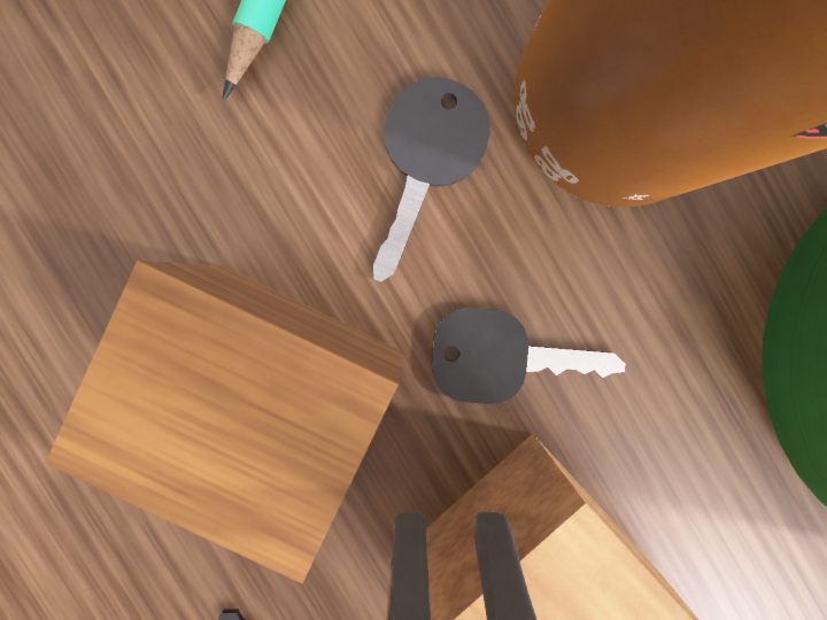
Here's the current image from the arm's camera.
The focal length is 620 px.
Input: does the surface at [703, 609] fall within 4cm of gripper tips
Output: No
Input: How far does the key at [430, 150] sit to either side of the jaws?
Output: Left by 0.1cm
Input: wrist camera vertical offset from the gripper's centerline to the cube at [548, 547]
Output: Down by 0.5cm
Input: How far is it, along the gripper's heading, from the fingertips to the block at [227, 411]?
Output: Approx. 1.0cm
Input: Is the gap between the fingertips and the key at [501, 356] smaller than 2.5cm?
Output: No
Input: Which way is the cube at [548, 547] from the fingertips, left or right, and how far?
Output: Right by 1.8cm
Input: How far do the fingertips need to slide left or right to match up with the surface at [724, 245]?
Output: Right by 7.3cm
